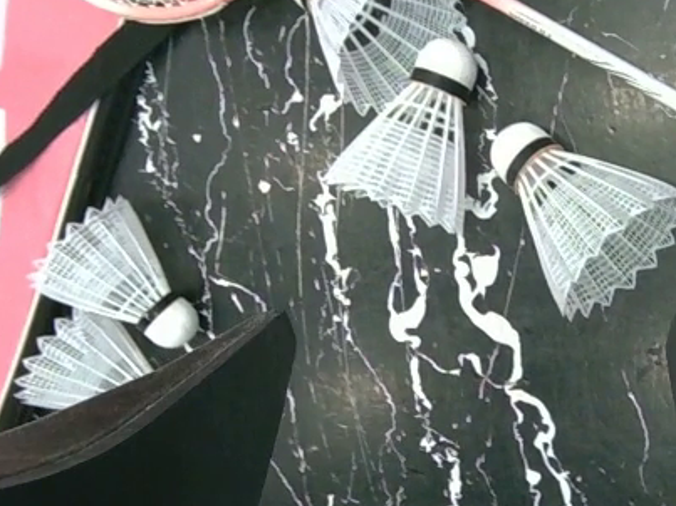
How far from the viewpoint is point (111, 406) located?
10.3cm

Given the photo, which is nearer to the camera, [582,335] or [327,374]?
[582,335]

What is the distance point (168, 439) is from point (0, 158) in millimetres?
404

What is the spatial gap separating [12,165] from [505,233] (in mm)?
295

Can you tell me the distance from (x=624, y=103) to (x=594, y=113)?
0.013 metres

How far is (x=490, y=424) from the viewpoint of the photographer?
0.331 metres

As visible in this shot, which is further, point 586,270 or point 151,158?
point 151,158

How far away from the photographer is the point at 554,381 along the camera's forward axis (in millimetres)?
311

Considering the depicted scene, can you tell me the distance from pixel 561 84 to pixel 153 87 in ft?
0.736

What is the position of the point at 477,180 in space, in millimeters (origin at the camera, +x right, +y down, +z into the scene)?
(62, -33, 318)

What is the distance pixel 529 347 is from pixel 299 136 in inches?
5.97

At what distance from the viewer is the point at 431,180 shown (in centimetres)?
28.4

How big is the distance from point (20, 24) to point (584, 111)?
0.319 metres

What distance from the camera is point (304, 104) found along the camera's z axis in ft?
1.186

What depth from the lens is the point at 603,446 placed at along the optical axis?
0.303 meters

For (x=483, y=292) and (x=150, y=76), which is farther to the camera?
(x=150, y=76)

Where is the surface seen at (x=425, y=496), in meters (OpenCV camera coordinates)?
(0.043, 0.119, 0.356)

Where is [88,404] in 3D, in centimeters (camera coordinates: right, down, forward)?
(-3.2, 2.0, 10.4)

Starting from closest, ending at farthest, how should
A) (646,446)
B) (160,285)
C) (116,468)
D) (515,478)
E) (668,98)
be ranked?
(116,468), (668,98), (646,446), (515,478), (160,285)

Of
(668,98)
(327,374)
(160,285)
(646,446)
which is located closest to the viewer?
(668,98)

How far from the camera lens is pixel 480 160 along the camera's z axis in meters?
0.316

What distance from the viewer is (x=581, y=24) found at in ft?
0.928

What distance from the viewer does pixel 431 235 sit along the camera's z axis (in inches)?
13.14
